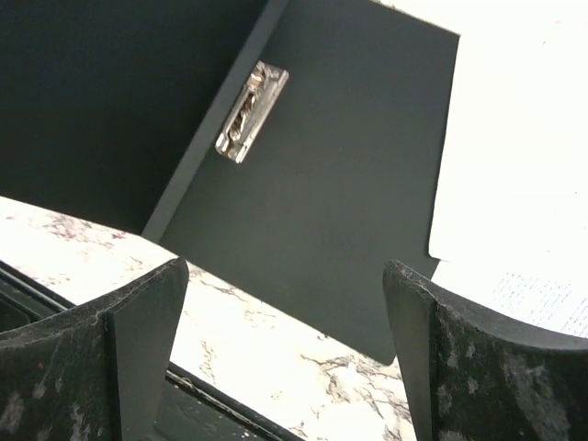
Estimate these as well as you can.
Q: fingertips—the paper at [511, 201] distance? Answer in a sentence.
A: The gap is 25.7 centimeters.
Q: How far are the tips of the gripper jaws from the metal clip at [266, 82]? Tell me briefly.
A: Estimated at 24.0 centimeters.
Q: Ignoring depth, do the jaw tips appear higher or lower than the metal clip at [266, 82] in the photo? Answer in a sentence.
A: The jaw tips are lower in the photo.
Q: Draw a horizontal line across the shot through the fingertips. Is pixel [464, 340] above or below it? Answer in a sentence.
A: Pixel [464, 340] appears below the fingertips in the shot.
